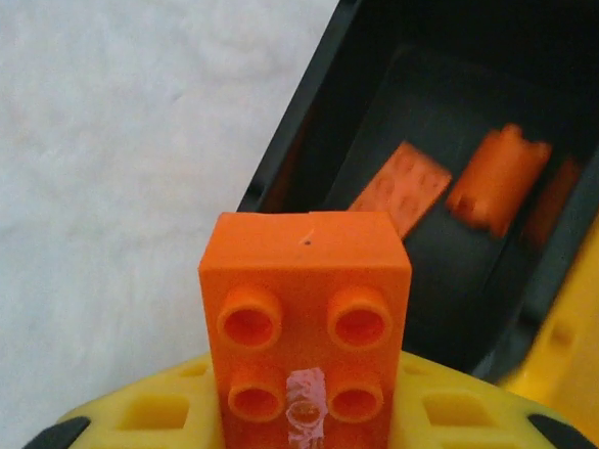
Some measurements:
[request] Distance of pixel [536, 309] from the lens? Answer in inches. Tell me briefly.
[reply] 5.2 in or so.
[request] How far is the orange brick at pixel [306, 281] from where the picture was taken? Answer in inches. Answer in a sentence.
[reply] I'd estimate 2.4 in.
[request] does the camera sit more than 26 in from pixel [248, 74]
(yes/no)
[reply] No.
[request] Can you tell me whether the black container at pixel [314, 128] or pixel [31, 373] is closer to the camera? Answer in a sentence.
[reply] The closer one is the black container at pixel [314, 128].
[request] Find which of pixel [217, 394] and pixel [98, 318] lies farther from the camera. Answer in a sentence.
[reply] My answer is pixel [98, 318].
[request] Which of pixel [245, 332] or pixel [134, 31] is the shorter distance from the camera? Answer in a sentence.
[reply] It's pixel [245, 332].
